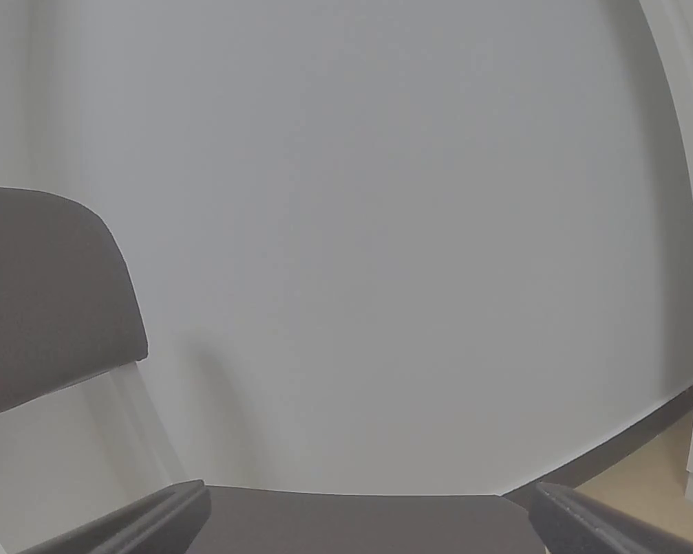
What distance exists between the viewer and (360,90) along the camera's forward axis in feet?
1.833

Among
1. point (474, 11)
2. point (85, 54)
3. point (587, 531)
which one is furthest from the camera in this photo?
point (474, 11)

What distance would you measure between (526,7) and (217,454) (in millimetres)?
1056

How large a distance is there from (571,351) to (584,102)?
0.535 metres

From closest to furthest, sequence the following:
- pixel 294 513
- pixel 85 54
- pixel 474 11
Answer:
pixel 294 513 → pixel 85 54 → pixel 474 11

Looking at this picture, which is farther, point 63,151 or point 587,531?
point 63,151

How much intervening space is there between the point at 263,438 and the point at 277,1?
2.442ft

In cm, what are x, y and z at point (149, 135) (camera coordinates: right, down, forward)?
(-30.9, -22.7, 50.8)

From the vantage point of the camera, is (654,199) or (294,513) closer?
(294,513)

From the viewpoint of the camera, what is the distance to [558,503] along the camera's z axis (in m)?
0.066

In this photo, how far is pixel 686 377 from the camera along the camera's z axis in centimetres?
72.2

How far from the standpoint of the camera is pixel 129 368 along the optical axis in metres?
0.355

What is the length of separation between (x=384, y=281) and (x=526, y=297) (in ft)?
0.917

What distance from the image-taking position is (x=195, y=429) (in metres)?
0.529

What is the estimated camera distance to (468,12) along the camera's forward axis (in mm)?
584

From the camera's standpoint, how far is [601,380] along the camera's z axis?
66.0 cm

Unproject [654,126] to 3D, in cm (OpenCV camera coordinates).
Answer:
(74.5, -39.3, 66.5)

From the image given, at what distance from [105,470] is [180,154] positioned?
0.521 meters

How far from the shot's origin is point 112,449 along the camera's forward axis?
49.9cm

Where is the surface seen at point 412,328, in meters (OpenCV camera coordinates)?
(0.110, 0.086, 0.584)

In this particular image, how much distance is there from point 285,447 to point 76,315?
1.296 ft

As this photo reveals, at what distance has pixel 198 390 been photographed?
0.530 m

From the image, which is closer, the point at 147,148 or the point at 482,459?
the point at 147,148
